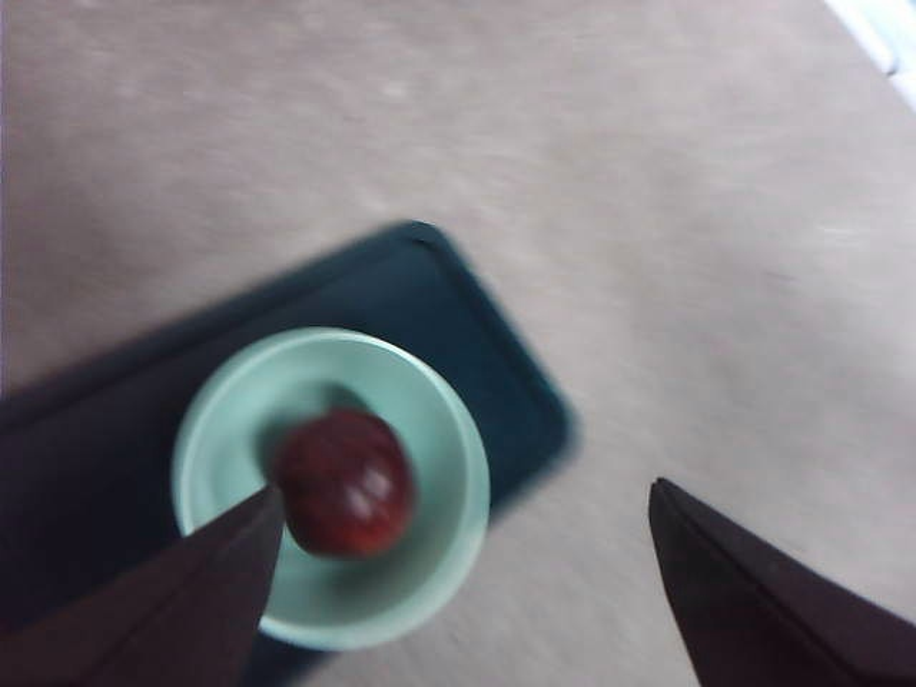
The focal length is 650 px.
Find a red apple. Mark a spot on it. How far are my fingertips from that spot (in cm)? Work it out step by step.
Where the fingertips would meet: at (474, 500), depth ≈ 12.3 cm
Red apple: at (341, 468), depth ≈ 26.2 cm
Forward = object depth − fingertip depth = 26.2 − 12.3 = 13.9 cm
Right of the fingertips ≈ -5.2 cm
Down from the fingertips ≈ 2.1 cm
Straight-line distance = √(forward² + right² + down²) = √(13.9² + (-5.2)² + 2.1²) = 15.0 cm
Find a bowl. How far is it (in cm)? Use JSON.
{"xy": [294, 375], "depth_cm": 29.5}
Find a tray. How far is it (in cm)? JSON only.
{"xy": [88, 437], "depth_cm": 28.5}
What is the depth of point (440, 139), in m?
0.422
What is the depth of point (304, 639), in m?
0.236
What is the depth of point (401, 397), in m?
0.306
